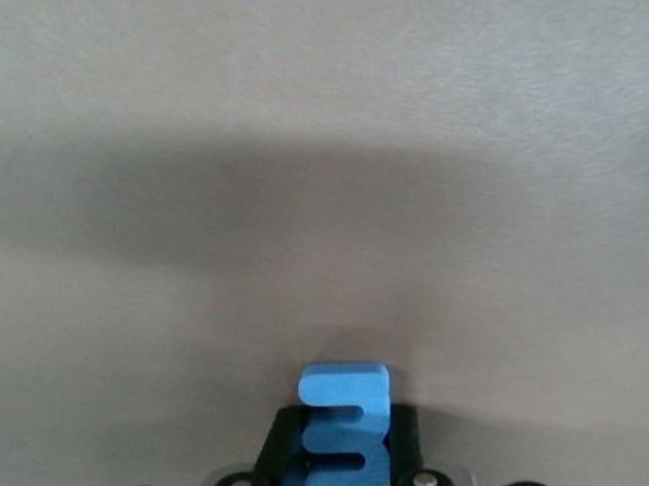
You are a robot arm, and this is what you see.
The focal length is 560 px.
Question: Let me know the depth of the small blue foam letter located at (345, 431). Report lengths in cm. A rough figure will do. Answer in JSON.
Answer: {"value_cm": 14}

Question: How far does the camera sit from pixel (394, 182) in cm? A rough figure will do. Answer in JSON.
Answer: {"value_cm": 14}

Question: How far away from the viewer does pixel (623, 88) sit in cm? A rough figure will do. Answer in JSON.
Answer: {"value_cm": 13}

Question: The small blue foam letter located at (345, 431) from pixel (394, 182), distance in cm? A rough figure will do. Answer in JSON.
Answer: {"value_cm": 6}

